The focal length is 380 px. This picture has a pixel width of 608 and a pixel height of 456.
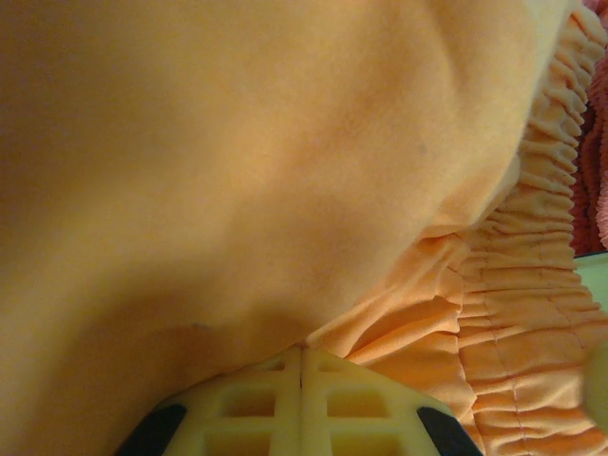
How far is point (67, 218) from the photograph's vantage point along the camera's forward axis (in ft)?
0.16

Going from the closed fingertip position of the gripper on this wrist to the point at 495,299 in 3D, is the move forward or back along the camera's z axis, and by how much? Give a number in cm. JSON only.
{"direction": "forward", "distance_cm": 3.7}

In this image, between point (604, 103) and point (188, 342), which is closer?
point (188, 342)

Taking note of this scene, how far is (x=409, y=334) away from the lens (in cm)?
11.0

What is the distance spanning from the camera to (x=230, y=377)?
0.248 feet

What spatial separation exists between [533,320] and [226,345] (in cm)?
11.0

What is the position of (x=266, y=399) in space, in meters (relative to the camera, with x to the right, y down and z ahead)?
(-0.006, 0.032, 0.072)

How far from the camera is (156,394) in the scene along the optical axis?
0.07 metres

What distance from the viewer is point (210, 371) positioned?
0.07 meters

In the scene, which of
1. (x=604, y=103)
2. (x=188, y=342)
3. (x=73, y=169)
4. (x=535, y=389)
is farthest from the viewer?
(x=604, y=103)

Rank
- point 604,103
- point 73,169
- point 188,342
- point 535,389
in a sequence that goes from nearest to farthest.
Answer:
1. point 73,169
2. point 188,342
3. point 535,389
4. point 604,103

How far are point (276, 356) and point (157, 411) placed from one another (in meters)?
0.03

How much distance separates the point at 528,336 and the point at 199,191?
0.12 metres

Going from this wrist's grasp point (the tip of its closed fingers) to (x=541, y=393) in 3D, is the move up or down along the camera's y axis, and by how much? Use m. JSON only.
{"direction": "down", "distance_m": 0.019}

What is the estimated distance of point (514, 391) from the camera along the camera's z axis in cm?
12.1

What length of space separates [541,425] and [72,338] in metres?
0.14

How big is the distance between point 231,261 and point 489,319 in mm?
103

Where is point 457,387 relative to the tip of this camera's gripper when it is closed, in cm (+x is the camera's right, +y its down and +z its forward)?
(4.9, 1.4, 2.1)

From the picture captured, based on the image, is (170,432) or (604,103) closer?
(170,432)

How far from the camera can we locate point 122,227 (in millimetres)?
55

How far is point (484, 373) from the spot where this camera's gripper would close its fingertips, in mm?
69

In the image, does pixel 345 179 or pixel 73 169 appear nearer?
pixel 73 169

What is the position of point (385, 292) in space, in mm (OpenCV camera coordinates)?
(25, 17, 106)

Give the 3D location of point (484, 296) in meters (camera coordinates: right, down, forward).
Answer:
(0.066, 0.023, 0.131)

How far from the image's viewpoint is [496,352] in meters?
0.12

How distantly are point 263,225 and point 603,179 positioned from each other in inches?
8.98

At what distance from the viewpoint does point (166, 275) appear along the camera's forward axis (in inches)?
2.48
